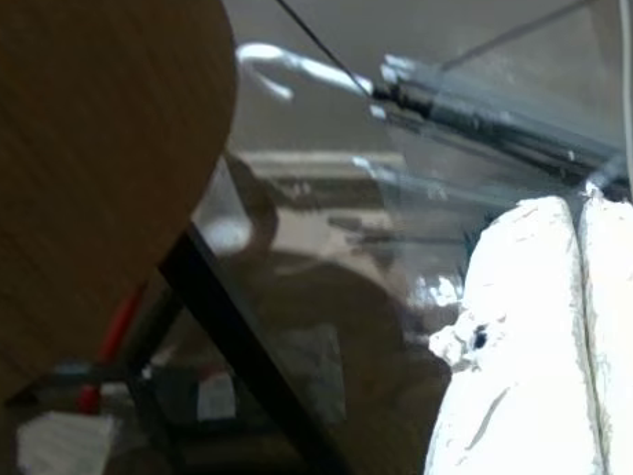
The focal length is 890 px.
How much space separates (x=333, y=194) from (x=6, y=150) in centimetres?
66.6

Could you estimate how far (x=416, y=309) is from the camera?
0.88 meters

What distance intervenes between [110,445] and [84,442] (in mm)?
28

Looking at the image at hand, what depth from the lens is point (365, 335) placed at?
0.92 meters

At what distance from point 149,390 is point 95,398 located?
67 millimetres

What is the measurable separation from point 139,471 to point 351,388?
0.22 metres

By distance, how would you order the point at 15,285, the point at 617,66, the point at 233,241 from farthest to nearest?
the point at 233,241 → the point at 617,66 → the point at 15,285

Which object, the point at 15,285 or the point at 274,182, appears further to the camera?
the point at 274,182

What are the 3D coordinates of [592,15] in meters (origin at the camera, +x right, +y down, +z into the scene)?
(0.235, -0.190, 0.737)

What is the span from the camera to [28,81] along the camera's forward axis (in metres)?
0.35

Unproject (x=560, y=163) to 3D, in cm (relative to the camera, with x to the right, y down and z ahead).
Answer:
(21.5, -6.6, 76.4)

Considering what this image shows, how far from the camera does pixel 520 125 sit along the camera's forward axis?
76.2cm

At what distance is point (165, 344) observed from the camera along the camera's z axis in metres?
0.97

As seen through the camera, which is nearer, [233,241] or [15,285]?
[15,285]

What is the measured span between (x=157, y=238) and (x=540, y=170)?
1.420ft

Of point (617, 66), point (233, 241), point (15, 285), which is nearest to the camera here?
point (15, 285)

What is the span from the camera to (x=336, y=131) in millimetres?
936

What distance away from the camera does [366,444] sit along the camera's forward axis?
0.85 m

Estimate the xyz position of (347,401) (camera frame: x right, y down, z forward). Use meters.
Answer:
(0.032, 0.162, 0.880)

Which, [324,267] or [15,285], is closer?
[15,285]

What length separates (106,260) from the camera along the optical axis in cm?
41.9

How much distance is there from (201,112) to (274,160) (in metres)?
0.55

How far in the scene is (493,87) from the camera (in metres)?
0.79
